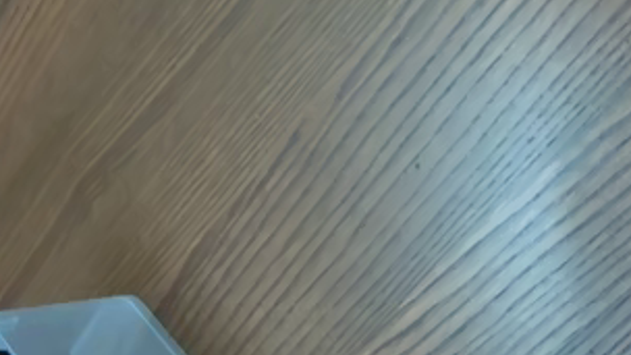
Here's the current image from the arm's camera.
Distance from camera: which is greater, pixel x=264, y=140 or pixel x=67, y=162?
A. pixel x=264, y=140
B. pixel x=67, y=162

B.

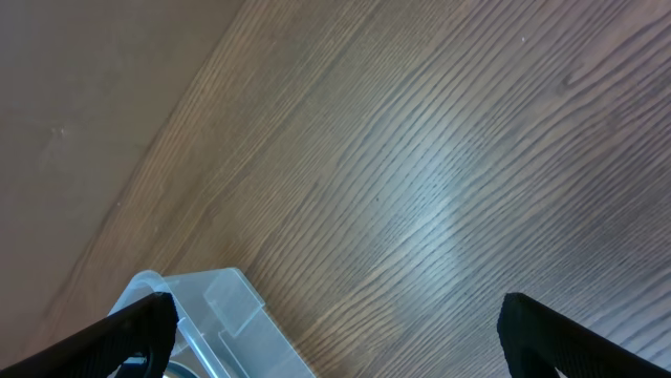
Distance from camera: which is greater, pixel x=502, y=203 or pixel x=381, y=270?
A. pixel x=502, y=203
B. pixel x=381, y=270

B.

